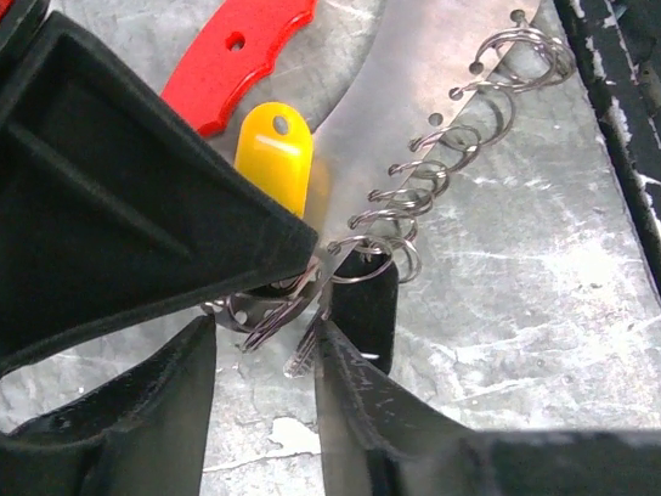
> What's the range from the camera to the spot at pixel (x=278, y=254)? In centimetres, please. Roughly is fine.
13 cm
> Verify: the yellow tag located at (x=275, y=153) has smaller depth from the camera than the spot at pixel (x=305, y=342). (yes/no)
yes
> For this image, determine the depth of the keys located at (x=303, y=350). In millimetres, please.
185 mm
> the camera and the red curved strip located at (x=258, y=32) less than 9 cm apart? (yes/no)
no
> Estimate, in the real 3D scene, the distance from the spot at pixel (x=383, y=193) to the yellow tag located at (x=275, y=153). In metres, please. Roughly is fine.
0.05 m
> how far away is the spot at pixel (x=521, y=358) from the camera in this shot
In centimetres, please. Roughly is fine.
18 cm
